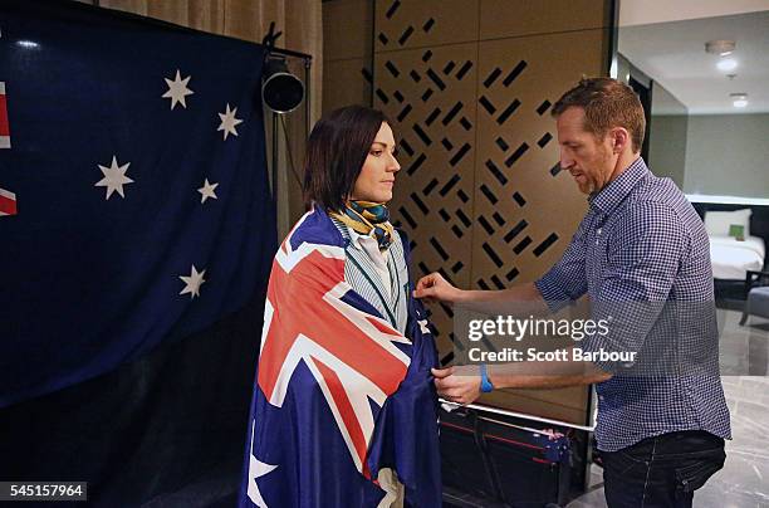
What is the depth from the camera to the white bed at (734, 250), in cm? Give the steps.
Edge pixels: (734, 210), (735, 280)
Physical size across the view: about 28.2 cm
Size in the image = sqrt((735 - 734)^2 + (280 - 210)^2) = 70 px
Focal length: about 620 px
Distance from the camera = focal length * physical size / size in the image = 620 * 28.2 / 70 = 249.8 cm
